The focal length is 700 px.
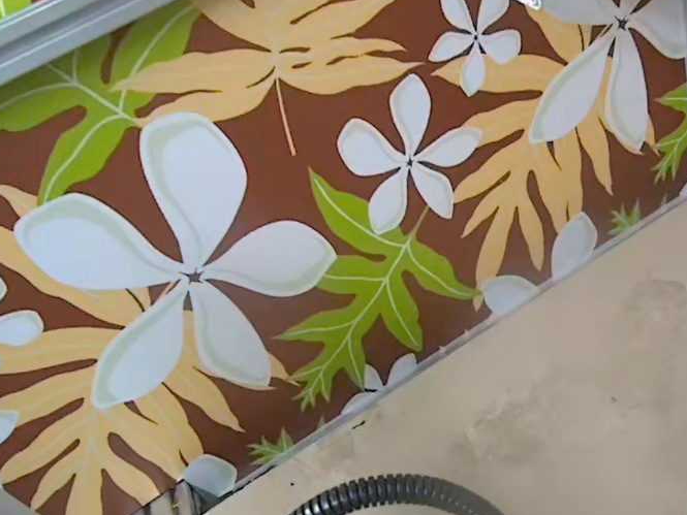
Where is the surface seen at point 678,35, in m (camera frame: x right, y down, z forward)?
(0.380, -0.233, 0.770)

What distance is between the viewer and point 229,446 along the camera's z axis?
77.6 centimetres

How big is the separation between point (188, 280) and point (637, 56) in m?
0.523

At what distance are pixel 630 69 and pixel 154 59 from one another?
1.590 feet

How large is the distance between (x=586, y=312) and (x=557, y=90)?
0.731 ft

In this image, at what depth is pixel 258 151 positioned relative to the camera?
67.1cm

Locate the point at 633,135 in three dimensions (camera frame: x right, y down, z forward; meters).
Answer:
(0.344, -0.134, 0.799)

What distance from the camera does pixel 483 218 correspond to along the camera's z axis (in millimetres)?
773

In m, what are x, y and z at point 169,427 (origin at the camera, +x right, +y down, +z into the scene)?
(-0.169, 0.166, 0.744)

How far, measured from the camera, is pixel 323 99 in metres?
0.673

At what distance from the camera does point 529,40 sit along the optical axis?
71.4 centimetres

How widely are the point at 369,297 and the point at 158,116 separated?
0.849 ft

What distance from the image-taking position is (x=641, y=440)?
0.553 m

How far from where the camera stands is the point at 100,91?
616mm

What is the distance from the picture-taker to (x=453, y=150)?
0.731 meters

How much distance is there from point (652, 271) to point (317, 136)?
1.209ft

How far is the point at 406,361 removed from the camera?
0.811 m

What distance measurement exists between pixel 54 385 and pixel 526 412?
0.434 meters
